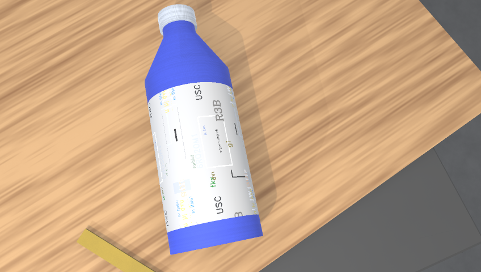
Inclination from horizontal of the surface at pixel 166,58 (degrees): 36°
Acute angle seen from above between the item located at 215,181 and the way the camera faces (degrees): 16°
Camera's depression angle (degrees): 75°
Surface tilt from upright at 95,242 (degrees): 90°
